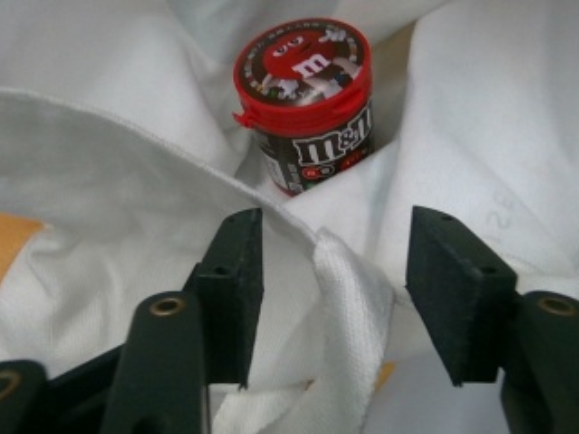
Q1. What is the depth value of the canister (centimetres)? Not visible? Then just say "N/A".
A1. 16.6 cm

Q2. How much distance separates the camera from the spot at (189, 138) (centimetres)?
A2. 20.2 cm

